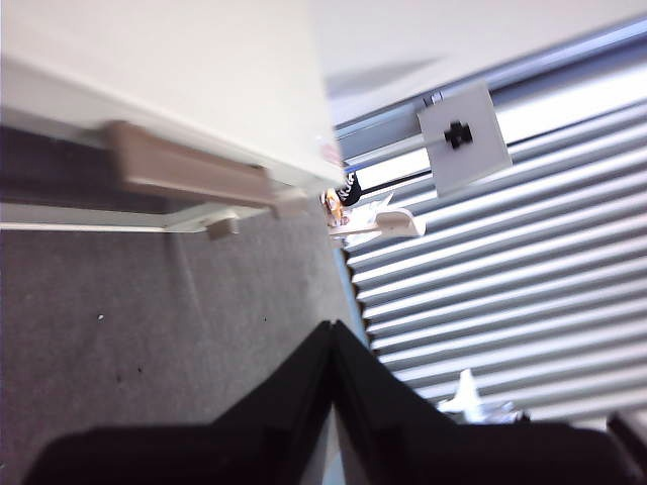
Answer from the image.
The lateral offset of the beige handle at x=188, y=173 from the gripper fingertips is 7.0 centimeters left.
The forward distance from the fingertips along the gripper's axis to the beige handle at x=188, y=173 is 11.5 centimeters.
